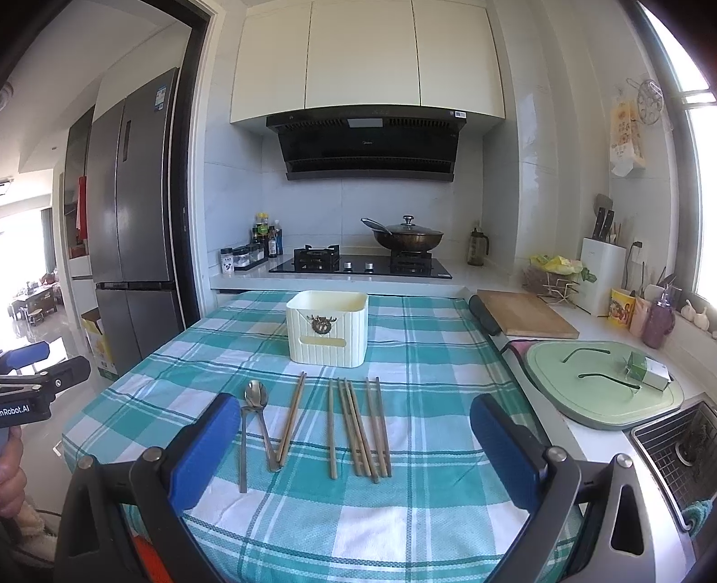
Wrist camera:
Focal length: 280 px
Please report the distance between the lens and the point at (528,215). Measure in centimetres. Digits only.
Answer: 93.6
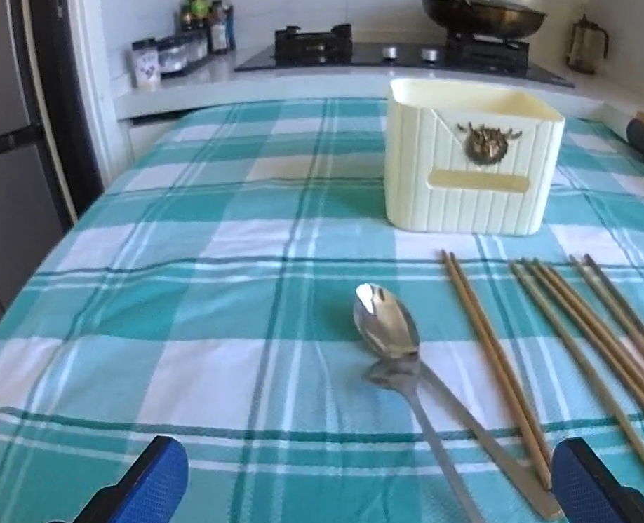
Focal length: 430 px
Please report the distance between the lens and the point at (214,235). Measure in centimetres. Digits only.
Answer: 42.1
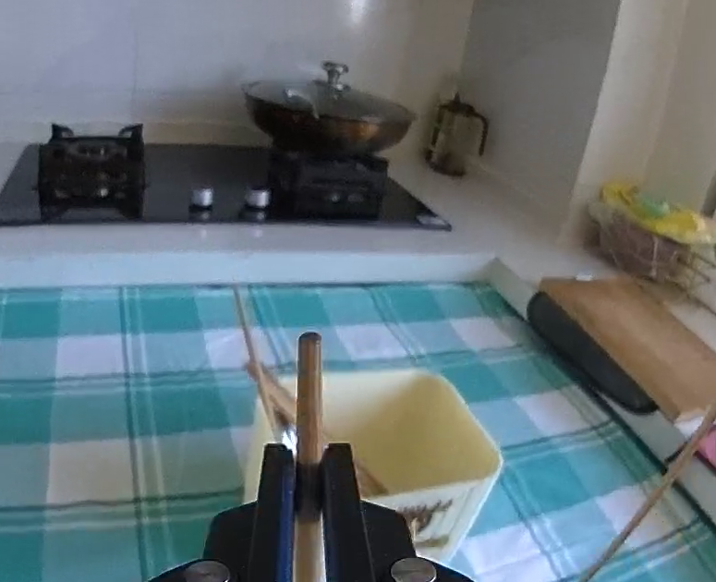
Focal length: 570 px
Please report the distance between the lens and the point at (295,292). Measure in centimetres. Digits only.
Answer: 78.9
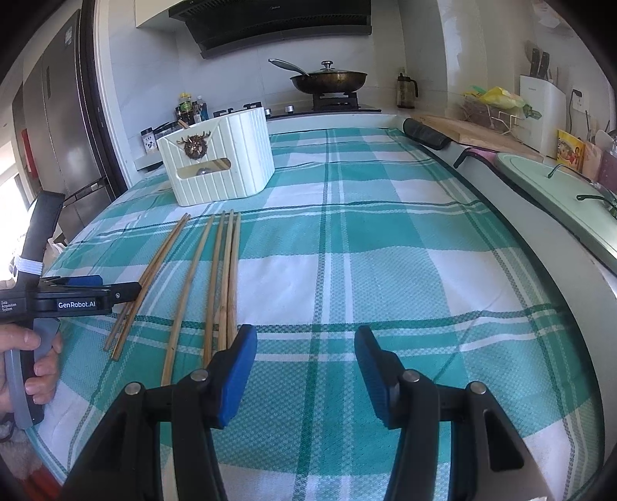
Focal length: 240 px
Please report the distance between the lens and the point at (339,132). Measure in centimetres. Digits only.
Answer: 62.2
